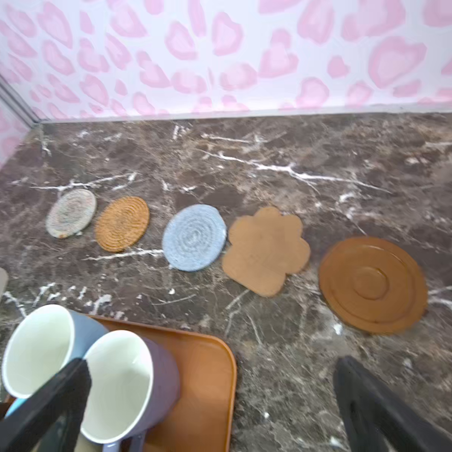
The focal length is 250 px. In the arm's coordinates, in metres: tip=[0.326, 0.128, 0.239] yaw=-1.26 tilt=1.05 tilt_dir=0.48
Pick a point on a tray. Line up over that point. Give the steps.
Tray: pixel (195, 429)
Where the gripper would land: (265, 387)
Offset right in the picture ≈ -0.080 m
Offset up in the picture ≈ -0.035 m
Picture right, in the arm's axes = (cos(yaw), sin(yaw)) = (cos(-1.26), sin(-1.26)) = (0.306, -0.952)
Picture up, in the arm's axes = (-sin(yaw), cos(yaw)) = (0.952, 0.306)
Move = offset right × picture right + offset up × picture up = -0.080 × (0.306, -0.952) + (-0.035) × (0.952, 0.306) = (-0.058, 0.065) m
New position = tip + move = (0.326, 0.128) + (-0.058, 0.065) = (0.268, 0.193) m
Length of the move = √((-0.058)² + 0.065²) = 0.087 m
Lined up to begin with (within 0.02 m)? 0.087 ≥ 0.02, so no
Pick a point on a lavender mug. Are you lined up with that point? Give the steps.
Lavender mug: pixel (133, 368)
Where the gripper would land: (265, 387)
Offset right in the picture ≈ -0.156 m
Offset up in the picture ≈ 0.022 m
Picture right, in the arm's axes = (cos(yaw), sin(yaw)) = (cos(-1.26), sin(-1.26)) = (0.306, -0.952)
Picture up, in the arm's axes = (-sin(yaw), cos(yaw)) = (0.952, 0.306)
Move = offset right × picture right + offset up × picture up = -0.156 × (0.306, -0.952) + 0.022 × (0.952, 0.306) = (-0.027, 0.155) m
New position = tip + move = (0.326, 0.128) + (-0.027, 0.155) = (0.299, 0.283) m
Length of the move = √((-0.027)² + 0.155²) = 0.157 m
Lined up (within 0.02 m)? 0.157 ≥ 0.02, so no
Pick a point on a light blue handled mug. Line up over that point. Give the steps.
Light blue handled mug: pixel (57, 333)
Where the gripper would land: (265, 387)
Offset right in the picture ≈ -0.242 m
Offset up in the picture ≈ 0.057 m
Picture right, in the arm's axes = (cos(yaw), sin(yaw)) = (cos(-1.26), sin(-1.26)) = (0.306, -0.952)
Picture up, in the arm's axes = (-sin(yaw), cos(yaw)) = (0.952, 0.306)
Move = offset right × picture right + offset up × picture up = -0.242 × (0.306, -0.952) + 0.057 × (0.952, 0.306) = (-0.020, 0.248) m
New position = tip + move = (0.326, 0.128) + (-0.020, 0.248) = (0.306, 0.376) m
Length of the move = √((-0.020)² + 0.248²) = 0.249 m
Lined up to begin with (within 0.02 m)? 0.249 ≥ 0.02, so no
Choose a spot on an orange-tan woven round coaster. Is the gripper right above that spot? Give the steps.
Orange-tan woven round coaster: pixel (122, 222)
Where the gripper would land: (265, 387)
Offset right in the picture ≈ -0.221 m
Offset up in the picture ≈ 0.242 m
Picture right, in the arm's axes = (cos(yaw), sin(yaw)) = (cos(-1.26), sin(-1.26)) = (0.306, -0.952)
Picture up, in the arm's axes = (-sin(yaw), cos(yaw)) = (0.952, 0.306)
Move = offset right × picture right + offset up × picture up = -0.221 × (0.306, -0.952) + 0.242 × (0.952, 0.306) = (0.163, 0.284) m
New position = tip + move = (0.326, 0.128) + (0.163, 0.284) = (0.489, 0.412) m
Length of the move = √(0.163² + 0.284²) = 0.327 m
Lined up (within 0.02 m)? 0.327 ≥ 0.02, so no
